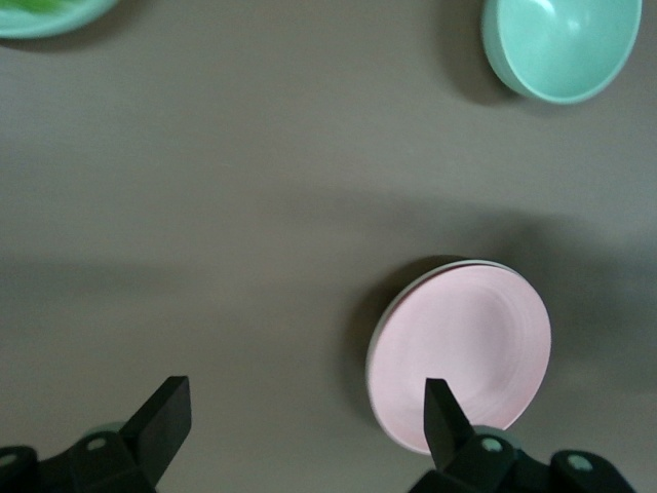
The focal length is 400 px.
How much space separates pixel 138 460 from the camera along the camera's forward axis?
0.112m

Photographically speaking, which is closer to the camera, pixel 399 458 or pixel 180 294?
pixel 180 294

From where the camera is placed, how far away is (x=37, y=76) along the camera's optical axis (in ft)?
0.890

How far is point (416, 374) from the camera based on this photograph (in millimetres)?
377

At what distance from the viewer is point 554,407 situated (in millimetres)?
447

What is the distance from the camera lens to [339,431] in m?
0.385

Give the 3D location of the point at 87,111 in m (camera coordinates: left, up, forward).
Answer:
(0.175, 0.100, 0.283)

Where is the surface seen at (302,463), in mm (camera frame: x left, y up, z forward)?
(28, -205, 382)

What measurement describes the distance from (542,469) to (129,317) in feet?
1.006

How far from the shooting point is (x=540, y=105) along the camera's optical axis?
371mm

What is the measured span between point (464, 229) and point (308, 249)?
0.151m

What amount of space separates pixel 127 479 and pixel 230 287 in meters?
0.253

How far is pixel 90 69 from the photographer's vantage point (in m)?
0.278

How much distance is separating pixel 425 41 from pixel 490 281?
220 millimetres

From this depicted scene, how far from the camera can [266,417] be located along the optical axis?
36.4 cm

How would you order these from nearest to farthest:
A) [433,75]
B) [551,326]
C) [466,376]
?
[433,75] → [466,376] → [551,326]

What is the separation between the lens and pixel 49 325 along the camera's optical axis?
0.304 metres

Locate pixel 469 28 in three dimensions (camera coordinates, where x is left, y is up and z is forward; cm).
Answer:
(-11.9, 19.2, 34.0)

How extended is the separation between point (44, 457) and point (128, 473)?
32.0cm

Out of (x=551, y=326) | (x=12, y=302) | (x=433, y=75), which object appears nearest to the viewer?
(x=12, y=302)

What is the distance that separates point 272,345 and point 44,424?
0.190 meters

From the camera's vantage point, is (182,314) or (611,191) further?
(611,191)

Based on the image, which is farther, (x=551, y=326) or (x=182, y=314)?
(x=551, y=326)
